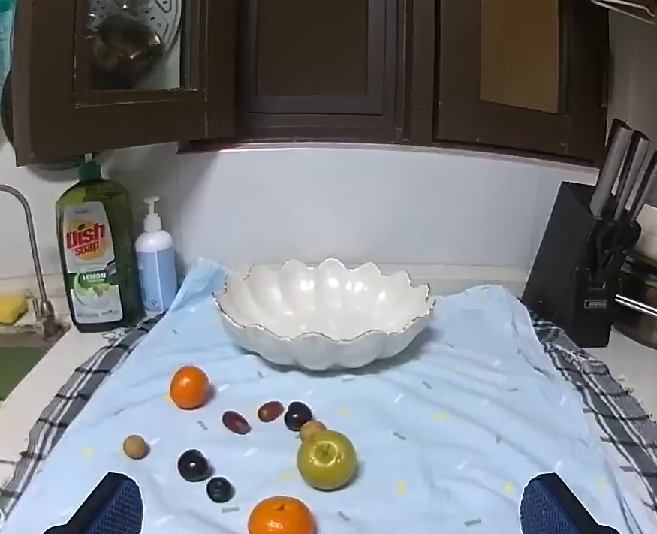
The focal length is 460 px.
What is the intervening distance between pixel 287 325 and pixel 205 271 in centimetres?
17.3

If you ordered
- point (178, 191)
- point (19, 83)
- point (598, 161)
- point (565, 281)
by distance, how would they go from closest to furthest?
point (19, 83) → point (565, 281) → point (178, 191) → point (598, 161)

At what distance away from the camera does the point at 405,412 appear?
45.4 centimetres

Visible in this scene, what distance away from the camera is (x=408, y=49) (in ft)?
2.445

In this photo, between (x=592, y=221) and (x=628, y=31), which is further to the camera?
(x=628, y=31)

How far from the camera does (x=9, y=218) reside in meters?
0.690

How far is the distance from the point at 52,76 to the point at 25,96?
0.039m

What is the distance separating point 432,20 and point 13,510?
2.878 feet

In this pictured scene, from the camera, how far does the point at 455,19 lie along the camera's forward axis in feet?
2.317

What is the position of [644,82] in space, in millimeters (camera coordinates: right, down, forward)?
(578, -369, 668)

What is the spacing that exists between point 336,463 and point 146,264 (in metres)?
0.455

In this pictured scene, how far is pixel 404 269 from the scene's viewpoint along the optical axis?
30.17 inches

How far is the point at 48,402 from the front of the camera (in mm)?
451

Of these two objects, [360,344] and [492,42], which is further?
[492,42]

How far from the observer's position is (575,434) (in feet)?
1.329

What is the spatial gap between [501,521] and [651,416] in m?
0.285

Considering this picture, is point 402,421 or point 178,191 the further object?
point 178,191

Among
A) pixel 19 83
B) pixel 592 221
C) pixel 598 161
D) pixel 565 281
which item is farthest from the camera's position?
pixel 598 161

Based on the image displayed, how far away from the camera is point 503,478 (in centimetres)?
35.2

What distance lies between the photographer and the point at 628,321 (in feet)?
2.118

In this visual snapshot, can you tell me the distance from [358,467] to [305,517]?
9.7 cm

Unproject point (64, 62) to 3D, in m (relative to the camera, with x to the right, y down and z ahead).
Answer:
(-0.297, -0.246, 0.433)

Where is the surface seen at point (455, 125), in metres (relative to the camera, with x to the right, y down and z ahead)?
(0.218, -0.252, 0.765)
